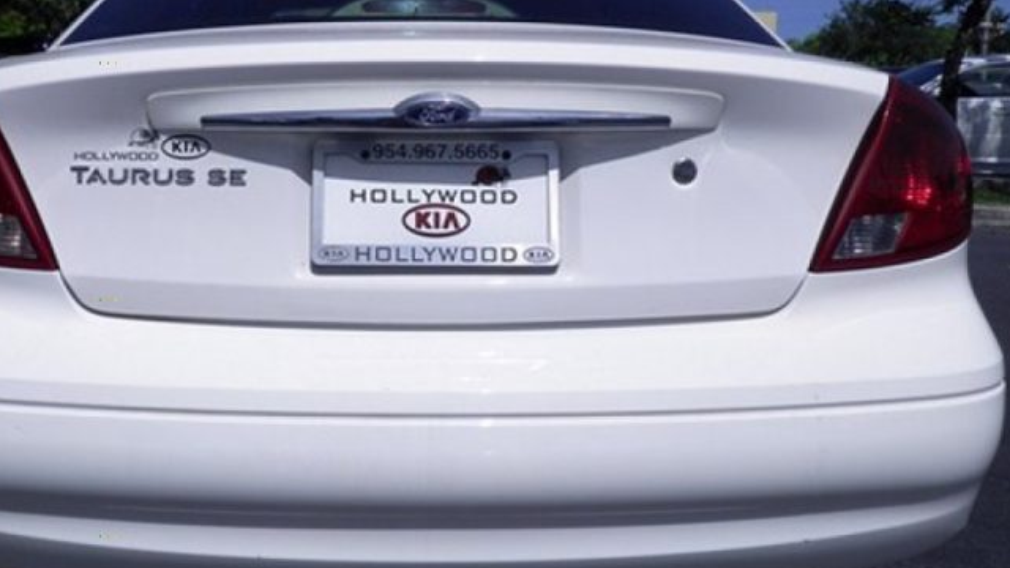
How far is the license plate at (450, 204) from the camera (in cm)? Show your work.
Edge pixels: (312, 204), (558, 204)
Physical size ≈ 37.3 cm
Apparent size = 558 - 312 = 246 px
Focal length ≈ 1200 px
Distance from the camera = focal length · physical size / apparent size = 1200 · 37.3 / 246 = 182.0 cm
